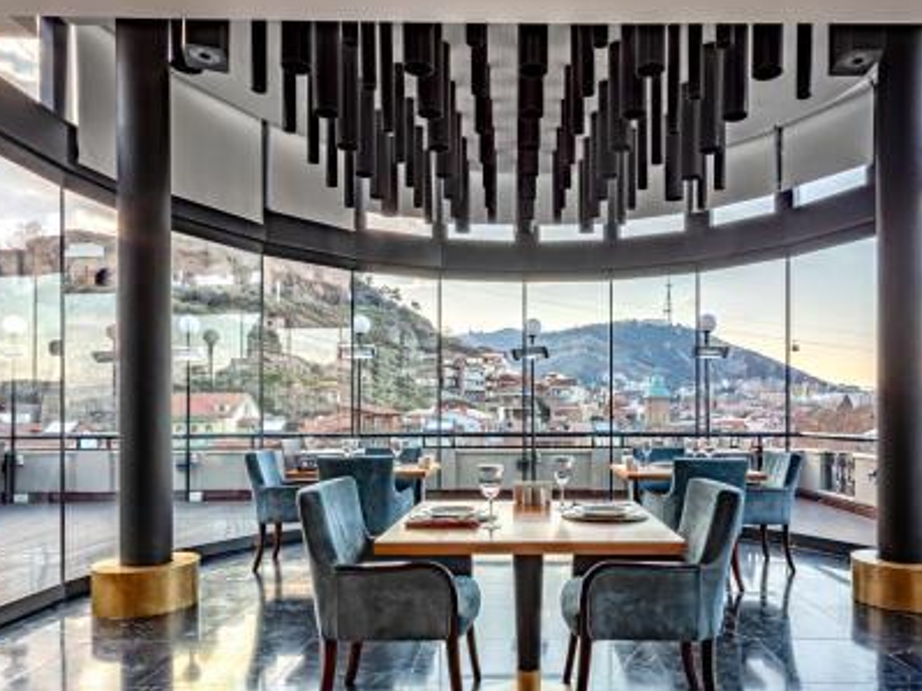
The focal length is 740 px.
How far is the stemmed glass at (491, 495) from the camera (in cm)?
352.1
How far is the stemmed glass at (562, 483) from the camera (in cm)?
384.9
